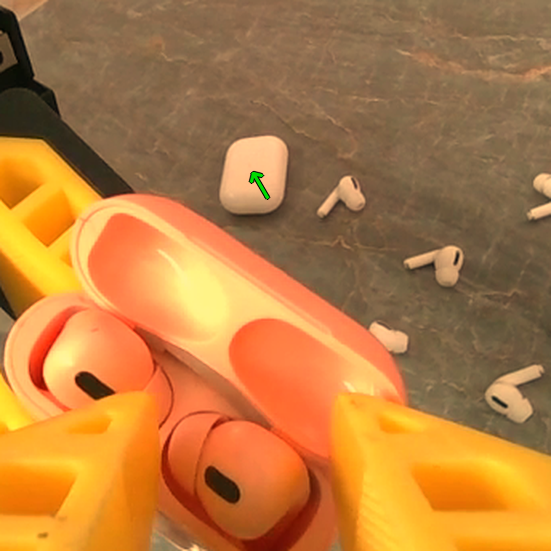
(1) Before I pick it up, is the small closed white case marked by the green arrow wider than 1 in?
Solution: Yes
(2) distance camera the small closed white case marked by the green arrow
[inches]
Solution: 16.7 in
